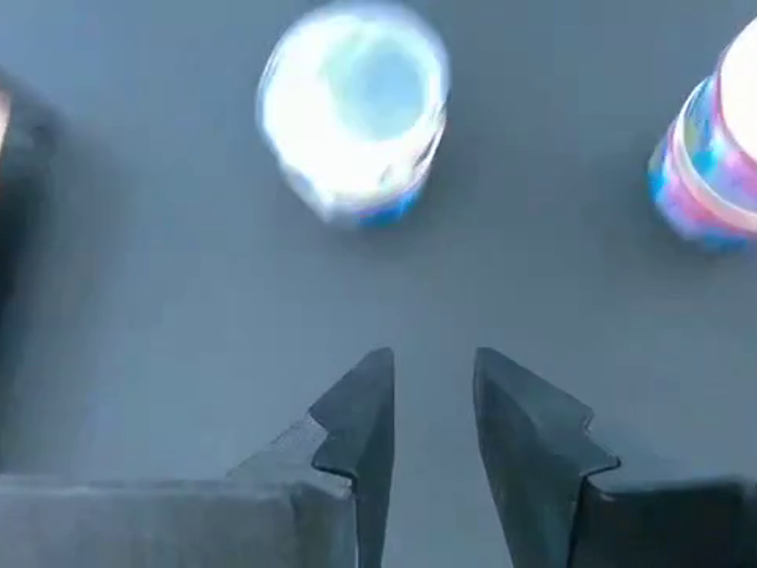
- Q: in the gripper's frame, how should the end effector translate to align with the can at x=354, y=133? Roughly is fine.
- left: 2 cm and up: 4 cm
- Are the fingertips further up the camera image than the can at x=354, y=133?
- no
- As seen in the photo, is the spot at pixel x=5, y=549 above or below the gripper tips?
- below
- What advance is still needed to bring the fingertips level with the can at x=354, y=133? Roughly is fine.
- 15 cm
